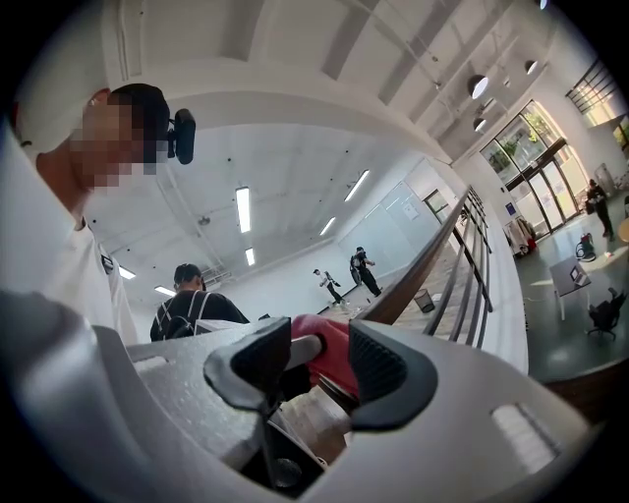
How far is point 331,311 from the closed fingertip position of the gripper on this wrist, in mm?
4890

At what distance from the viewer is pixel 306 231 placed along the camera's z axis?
20.204ft

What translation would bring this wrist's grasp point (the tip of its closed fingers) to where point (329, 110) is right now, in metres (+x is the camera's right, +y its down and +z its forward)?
(0.087, -1.022, 0.718)

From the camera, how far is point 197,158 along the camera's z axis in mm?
1666

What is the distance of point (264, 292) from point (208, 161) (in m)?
4.238

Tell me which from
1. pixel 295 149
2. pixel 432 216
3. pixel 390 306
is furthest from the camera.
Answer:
pixel 432 216

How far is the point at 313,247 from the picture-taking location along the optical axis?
19.865ft

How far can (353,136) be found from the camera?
3.040 metres

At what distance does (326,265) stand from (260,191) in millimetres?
3920

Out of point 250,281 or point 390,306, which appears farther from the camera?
point 250,281

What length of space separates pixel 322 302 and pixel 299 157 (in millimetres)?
4645

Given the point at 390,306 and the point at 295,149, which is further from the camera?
the point at 295,149

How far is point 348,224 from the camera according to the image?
5.854 meters

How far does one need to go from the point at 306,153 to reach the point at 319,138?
44.3cm

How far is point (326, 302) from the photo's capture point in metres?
5.353

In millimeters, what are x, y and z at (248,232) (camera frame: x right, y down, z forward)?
(-2062, -479, 4141)

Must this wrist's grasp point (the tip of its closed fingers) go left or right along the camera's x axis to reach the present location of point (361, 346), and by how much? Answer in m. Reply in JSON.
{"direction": "right", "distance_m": 0.034}

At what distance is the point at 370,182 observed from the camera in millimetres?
4600

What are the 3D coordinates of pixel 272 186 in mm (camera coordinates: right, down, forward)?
(-1044, -1433, 3199)

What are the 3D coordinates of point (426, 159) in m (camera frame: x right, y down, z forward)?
(2.839, -2.350, 3.090)

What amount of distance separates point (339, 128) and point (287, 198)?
309.2cm

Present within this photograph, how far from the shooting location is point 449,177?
10.343 ft

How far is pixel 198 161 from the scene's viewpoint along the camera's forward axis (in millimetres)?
1710

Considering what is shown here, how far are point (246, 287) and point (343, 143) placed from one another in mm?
5251

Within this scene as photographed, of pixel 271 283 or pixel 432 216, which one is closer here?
pixel 432 216

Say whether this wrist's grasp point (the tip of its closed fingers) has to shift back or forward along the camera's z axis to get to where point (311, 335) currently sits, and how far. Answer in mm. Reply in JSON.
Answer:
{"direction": "forward", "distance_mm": 50}

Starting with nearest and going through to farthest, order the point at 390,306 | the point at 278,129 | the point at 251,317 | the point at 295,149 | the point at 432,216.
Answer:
the point at 390,306 → the point at 278,129 → the point at 295,149 → the point at 432,216 → the point at 251,317
